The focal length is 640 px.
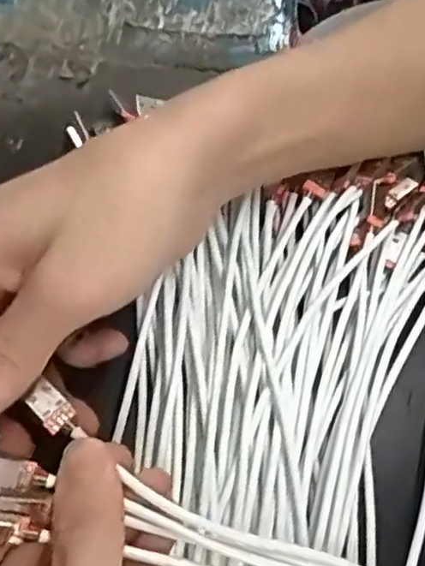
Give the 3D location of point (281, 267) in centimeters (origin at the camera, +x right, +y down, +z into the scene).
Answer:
(3.2, -0.8, 30.0)

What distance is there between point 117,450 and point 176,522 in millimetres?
32

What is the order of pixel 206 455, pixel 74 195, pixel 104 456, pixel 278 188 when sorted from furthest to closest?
1. pixel 278 188
2. pixel 206 455
3. pixel 104 456
4. pixel 74 195

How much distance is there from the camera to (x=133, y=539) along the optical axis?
0.762ft

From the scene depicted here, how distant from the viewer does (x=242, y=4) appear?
1.227 feet

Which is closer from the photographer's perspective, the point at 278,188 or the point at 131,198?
the point at 131,198

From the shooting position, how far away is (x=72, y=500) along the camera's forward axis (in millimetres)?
219

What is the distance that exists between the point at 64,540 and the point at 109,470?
1.06 inches

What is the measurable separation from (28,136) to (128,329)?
0.436 ft

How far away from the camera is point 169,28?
0.365m

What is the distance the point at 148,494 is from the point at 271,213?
13.8cm

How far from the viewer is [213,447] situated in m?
0.264

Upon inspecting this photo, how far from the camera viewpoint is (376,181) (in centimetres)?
30.8

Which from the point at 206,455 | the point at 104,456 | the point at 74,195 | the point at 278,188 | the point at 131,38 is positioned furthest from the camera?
the point at 131,38

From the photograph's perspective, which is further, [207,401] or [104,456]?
[207,401]

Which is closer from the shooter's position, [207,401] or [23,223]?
[23,223]

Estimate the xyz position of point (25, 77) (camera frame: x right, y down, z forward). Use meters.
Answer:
(-0.102, -0.112, 0.346)

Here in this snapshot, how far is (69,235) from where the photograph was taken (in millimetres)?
207

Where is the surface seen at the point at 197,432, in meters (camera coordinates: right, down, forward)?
(-0.006, 0.060, 0.269)

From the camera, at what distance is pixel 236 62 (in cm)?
36.3

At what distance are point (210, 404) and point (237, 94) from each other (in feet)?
0.413

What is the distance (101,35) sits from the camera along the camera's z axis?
1.177ft

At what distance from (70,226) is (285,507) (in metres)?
0.134
